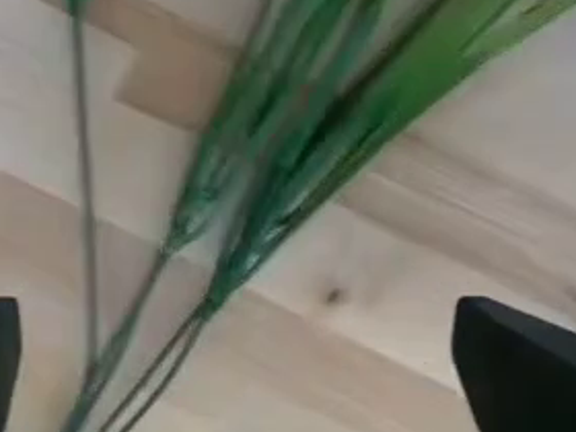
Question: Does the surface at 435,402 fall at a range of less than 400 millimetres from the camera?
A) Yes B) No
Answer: A)

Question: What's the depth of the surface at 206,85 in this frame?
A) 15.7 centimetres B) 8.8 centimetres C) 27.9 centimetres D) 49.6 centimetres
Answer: A)

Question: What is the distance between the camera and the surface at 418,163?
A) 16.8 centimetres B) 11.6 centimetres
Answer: A)

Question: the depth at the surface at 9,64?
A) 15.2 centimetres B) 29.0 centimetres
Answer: A)

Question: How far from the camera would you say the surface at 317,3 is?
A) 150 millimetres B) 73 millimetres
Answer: A)

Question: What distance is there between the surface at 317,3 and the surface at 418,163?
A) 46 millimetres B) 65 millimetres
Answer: A)

